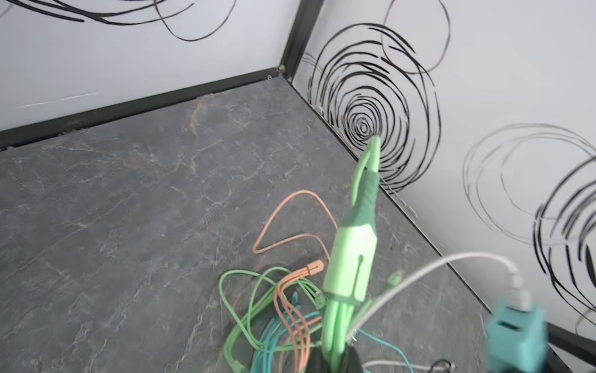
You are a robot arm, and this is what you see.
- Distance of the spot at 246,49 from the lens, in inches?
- 21.8 inches.
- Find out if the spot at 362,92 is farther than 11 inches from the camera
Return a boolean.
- True
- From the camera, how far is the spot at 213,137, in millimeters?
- 465 millimeters.
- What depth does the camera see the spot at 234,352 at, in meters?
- 0.323 meters.
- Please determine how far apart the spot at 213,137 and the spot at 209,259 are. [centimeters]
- 18.5 centimeters.
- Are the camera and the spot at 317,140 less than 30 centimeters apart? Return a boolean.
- False
